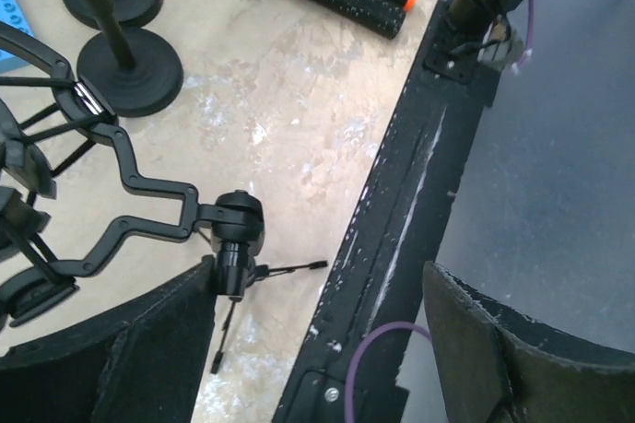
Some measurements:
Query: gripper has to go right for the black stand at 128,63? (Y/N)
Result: N
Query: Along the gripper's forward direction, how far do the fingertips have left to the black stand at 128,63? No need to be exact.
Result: The gripper's remaining advance to be level with the black stand at 128,63 is 32 cm.
